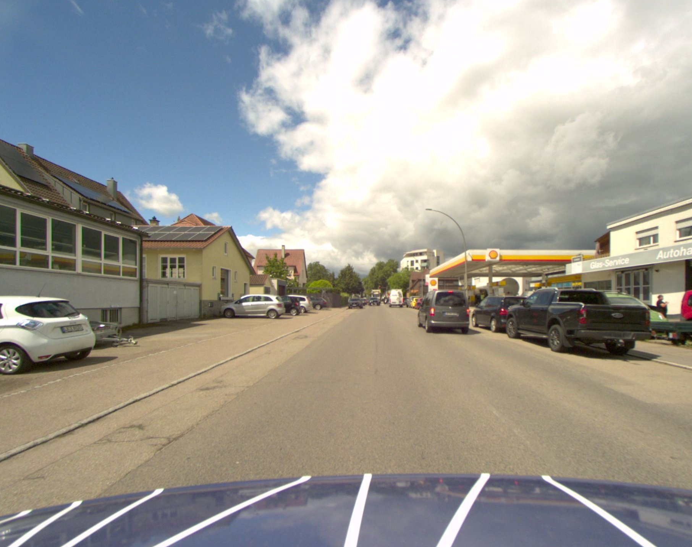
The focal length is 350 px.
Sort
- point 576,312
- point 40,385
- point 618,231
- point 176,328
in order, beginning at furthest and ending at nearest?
point 618,231 → point 176,328 → point 576,312 → point 40,385

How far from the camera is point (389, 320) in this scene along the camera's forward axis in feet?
75.8

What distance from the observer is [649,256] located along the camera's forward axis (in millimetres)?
21512

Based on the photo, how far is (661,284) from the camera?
21.6 m

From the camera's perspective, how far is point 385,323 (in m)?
21.4

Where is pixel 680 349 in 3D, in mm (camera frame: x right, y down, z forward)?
(9989, 2257, 9548)

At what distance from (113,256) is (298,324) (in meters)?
9.38

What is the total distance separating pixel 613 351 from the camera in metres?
9.14

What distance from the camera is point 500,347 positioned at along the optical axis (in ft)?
36.0

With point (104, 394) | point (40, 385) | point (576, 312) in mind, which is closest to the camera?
point (104, 394)

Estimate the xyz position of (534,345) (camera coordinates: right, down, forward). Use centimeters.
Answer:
(663, 255, 1162)

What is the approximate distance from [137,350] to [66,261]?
5220mm

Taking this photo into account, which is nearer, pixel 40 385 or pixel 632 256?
pixel 40 385

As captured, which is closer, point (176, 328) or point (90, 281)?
point (90, 281)

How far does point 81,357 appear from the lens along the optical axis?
806cm

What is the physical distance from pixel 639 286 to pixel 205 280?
106 ft

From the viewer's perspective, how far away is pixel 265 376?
7.46 metres

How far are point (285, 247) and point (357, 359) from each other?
59.7 m

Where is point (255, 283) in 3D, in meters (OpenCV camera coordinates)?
(-8.90, 1.18, 35.44)

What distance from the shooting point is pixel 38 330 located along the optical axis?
288 inches

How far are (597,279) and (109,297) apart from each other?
35.3 metres

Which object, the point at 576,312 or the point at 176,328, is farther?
the point at 176,328

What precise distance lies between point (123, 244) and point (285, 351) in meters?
11.3
